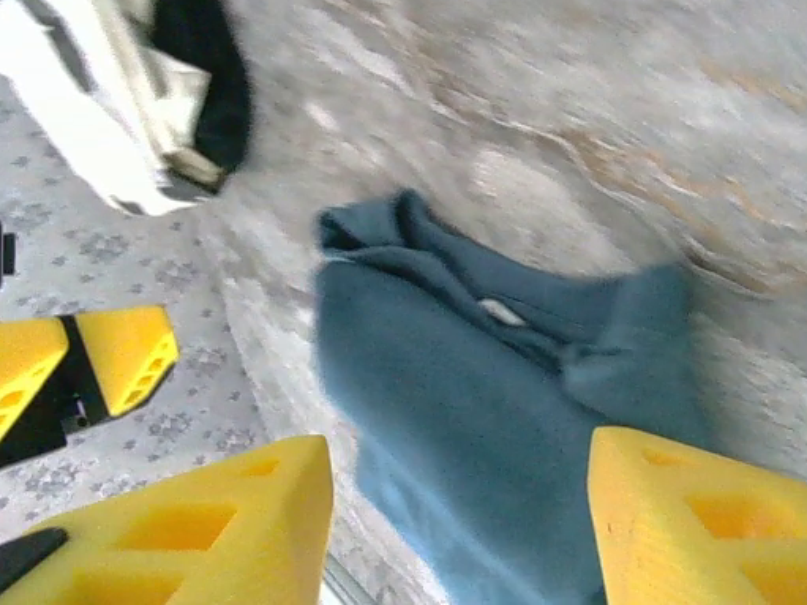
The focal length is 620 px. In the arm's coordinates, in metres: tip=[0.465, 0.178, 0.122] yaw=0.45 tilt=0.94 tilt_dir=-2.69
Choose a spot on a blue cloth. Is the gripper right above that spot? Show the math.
Blue cloth: at (474, 406)
Going straight down, the gripper lands at: (805, 256)
Gap right in the picture ≈ -0.069 m
Gap up in the picture ≈ -0.069 m
Picture right, in the arm's axes = (cos(yaw), sin(yaw)) = (cos(0.45), sin(0.45)) = (0.900, 0.435)
Picture up, in the arm's axes = (-sin(yaw), cos(yaw)) = (-0.435, 0.900)
Move = gap right × picture right + gap up × picture up = -0.069 × (0.900, 0.435) + (-0.069) × (-0.435, 0.900) = (-0.032, -0.092) m
New position = tip + move = (0.465, 0.178) + (-0.032, -0.092) = (0.433, 0.086) m
Length of the move = √((-0.032)² + (-0.092)²) = 0.097 m
Lined up (within 0.02 m)? 0.097 ≥ 0.02, so no
